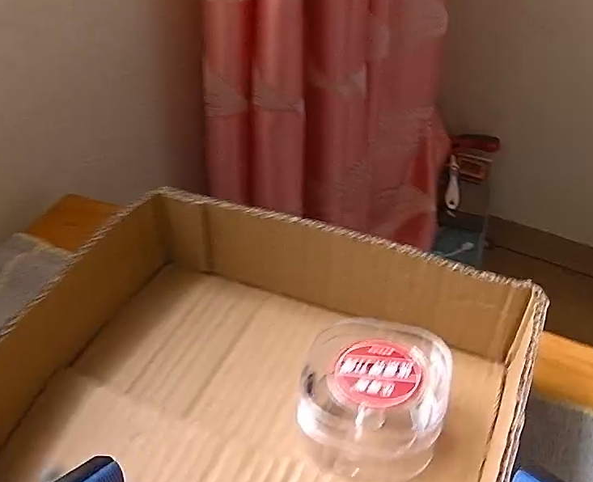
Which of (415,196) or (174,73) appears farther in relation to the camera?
(415,196)

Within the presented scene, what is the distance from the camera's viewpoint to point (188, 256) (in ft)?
1.305

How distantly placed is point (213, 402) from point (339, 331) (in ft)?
0.264

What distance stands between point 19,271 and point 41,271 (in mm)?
20

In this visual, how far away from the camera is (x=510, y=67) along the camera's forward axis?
1.110 metres

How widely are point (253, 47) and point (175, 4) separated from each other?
0.319 ft

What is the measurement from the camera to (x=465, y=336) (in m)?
0.345

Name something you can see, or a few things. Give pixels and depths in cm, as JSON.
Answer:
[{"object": "red label", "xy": [374, 399], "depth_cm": 27.3}]

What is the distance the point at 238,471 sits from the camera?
0.928ft

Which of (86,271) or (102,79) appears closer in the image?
(86,271)

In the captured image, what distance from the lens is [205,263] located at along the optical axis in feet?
1.295

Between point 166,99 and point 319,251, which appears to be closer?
point 319,251

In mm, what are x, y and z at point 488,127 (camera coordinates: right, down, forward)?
(394, -245, 1201)

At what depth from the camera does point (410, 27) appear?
33.80 inches

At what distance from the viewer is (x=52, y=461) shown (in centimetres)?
27.7

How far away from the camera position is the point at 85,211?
0.492 meters

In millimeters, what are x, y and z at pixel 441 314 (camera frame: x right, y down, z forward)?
(85, 42, 345)

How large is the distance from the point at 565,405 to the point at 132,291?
0.283 metres
